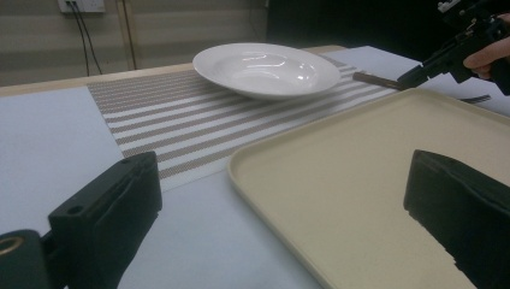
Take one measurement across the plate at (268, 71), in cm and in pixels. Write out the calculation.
Actual span ≈ 19.9 cm
Edge pixels: (193, 65), (338, 78)
Apparent span = √((338 − 193)² + (78 − 65)²) = 146 px
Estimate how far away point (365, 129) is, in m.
0.308
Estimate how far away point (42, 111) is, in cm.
28.7
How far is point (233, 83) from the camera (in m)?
0.379
